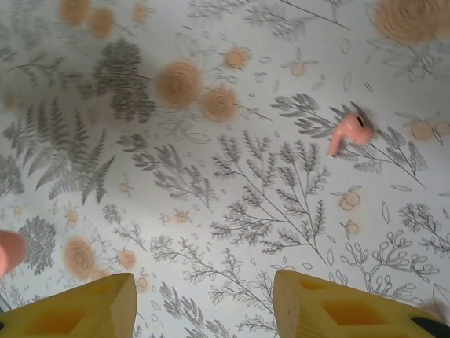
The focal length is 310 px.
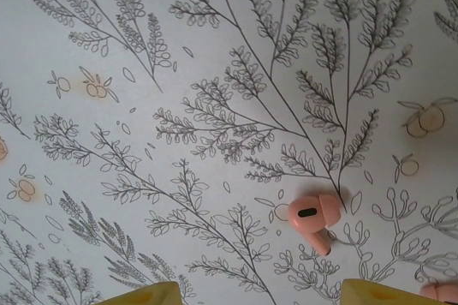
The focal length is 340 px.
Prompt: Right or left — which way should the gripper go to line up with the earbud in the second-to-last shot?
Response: Right.

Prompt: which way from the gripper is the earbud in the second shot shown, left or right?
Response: Right.

